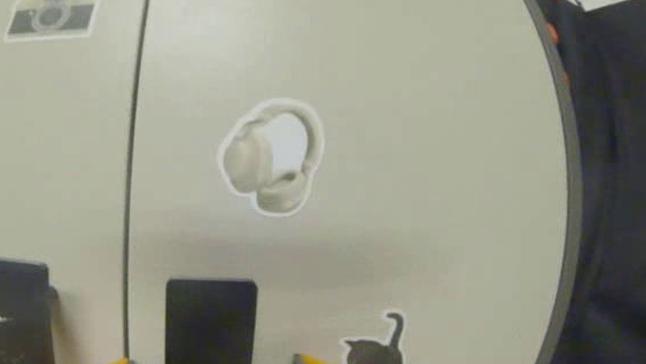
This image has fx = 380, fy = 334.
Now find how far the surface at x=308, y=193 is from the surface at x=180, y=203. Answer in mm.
55

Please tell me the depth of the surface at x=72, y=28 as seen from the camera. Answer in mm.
132

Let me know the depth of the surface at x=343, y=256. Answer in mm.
163

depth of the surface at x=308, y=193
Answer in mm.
160

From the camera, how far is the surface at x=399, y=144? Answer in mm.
177

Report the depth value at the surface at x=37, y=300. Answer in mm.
89

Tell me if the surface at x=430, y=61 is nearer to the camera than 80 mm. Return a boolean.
False

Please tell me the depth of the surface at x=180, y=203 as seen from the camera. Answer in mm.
143

